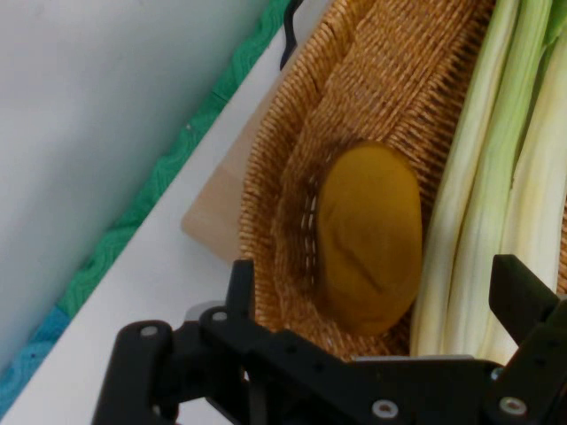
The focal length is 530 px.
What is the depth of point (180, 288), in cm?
34.2
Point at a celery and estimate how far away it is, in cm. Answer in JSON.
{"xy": [496, 177], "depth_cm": 24.6}
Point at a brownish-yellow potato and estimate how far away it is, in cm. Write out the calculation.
Position in the image: (368, 235)
Endpoints: (363, 336), (373, 142)
Size in pixels = sqrt((373 - 363)^2 + (336 - 142)^2) = 194 px
Physical size ≈ 9.1 cm
Distance = focal length * physical size / size in pixels = 530 * 9.1 / 194 = 24.9 cm
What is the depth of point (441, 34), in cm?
28.8
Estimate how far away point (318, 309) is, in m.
0.266
